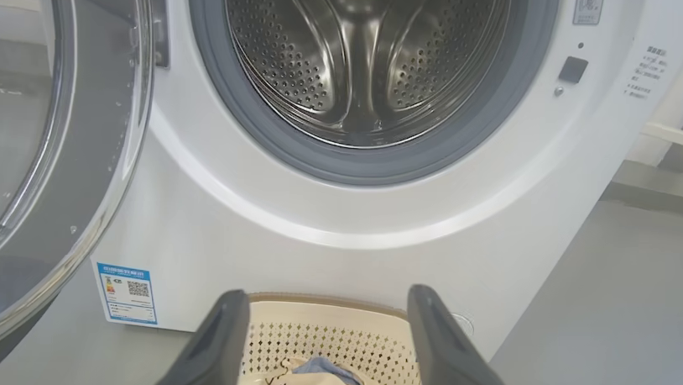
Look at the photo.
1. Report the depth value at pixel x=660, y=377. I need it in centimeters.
68.4 cm
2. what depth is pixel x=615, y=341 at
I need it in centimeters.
73.8 cm
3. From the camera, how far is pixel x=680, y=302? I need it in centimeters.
88.1 cm
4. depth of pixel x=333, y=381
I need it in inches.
18.5 in
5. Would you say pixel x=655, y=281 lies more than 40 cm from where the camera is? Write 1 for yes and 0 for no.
1
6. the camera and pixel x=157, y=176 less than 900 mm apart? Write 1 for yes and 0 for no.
1
